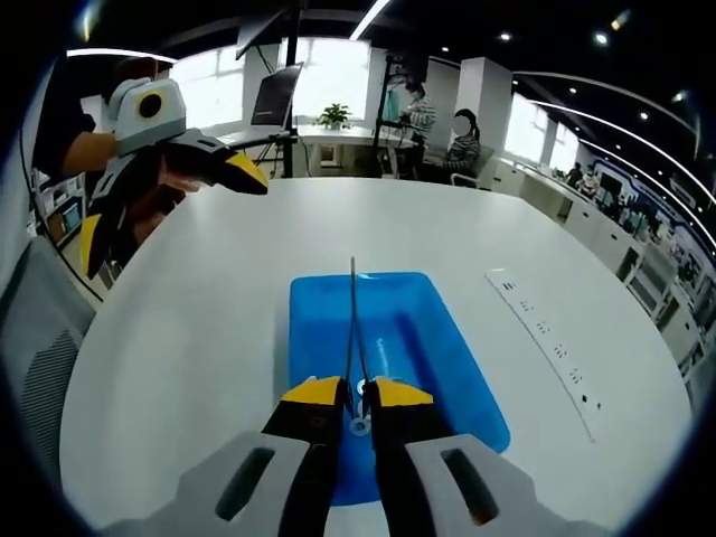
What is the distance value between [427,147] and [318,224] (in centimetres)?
229.4

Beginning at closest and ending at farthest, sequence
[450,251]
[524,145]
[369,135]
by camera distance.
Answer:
[450,251], [369,135], [524,145]

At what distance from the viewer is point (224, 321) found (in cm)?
20.7

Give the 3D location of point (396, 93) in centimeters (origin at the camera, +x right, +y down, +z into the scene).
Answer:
(27.0, -129.9, 133.2)

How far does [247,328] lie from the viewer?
20.6 cm

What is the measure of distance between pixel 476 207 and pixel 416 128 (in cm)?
132.4

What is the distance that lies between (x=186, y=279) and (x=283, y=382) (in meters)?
0.197

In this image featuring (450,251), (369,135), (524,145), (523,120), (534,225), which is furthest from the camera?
(524,145)

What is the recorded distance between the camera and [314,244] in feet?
1.091

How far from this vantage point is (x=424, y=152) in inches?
83.82

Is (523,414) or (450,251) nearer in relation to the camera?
(523,414)

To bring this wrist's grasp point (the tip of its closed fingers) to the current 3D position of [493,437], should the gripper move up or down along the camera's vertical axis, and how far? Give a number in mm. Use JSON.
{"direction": "down", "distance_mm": 36}

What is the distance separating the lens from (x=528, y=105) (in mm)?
2990

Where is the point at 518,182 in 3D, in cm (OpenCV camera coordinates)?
(187.2, -106.1, 217.0)

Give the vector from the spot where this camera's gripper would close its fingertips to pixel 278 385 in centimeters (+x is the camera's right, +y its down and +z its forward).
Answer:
(-6.9, 2.8, 4.0)

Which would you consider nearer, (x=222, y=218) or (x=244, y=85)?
(x=222, y=218)

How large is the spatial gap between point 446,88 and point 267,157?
3.503 metres

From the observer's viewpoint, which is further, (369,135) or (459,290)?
(369,135)

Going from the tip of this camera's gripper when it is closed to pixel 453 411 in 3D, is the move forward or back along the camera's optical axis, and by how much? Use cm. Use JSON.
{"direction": "forward", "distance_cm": 1.9}

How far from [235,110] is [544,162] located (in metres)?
6.542

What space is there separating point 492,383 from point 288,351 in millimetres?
190

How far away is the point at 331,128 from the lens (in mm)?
2500

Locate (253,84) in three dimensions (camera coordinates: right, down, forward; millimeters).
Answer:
(-1826, -3257, 2791)

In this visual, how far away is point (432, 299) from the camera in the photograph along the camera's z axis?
19.4 cm

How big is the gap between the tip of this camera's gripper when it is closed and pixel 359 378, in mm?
57

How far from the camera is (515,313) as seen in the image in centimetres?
25.3

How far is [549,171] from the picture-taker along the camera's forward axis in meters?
3.314
